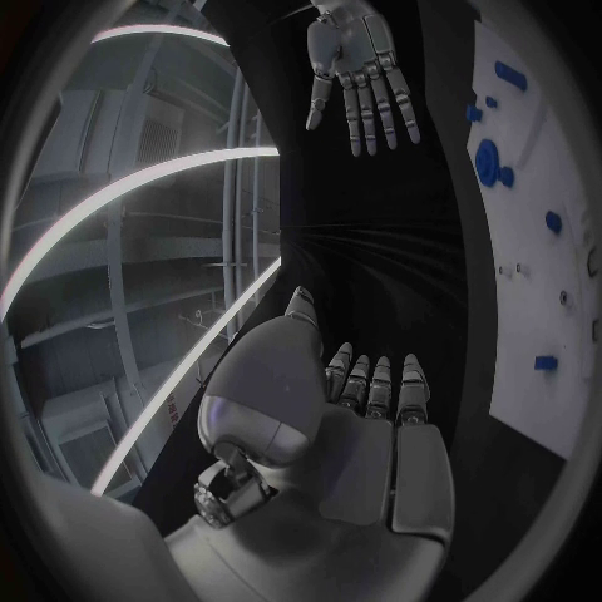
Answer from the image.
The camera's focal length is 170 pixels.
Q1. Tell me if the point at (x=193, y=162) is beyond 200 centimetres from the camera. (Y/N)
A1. N.

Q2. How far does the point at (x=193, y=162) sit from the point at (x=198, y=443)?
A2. ~184 centimetres.

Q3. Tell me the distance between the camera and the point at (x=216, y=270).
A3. ~249 centimetres.

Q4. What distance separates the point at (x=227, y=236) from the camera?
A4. ~233 centimetres.

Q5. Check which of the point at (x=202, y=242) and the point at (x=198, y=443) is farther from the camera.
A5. The point at (x=202, y=242).

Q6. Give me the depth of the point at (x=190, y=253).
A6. ~190 centimetres.

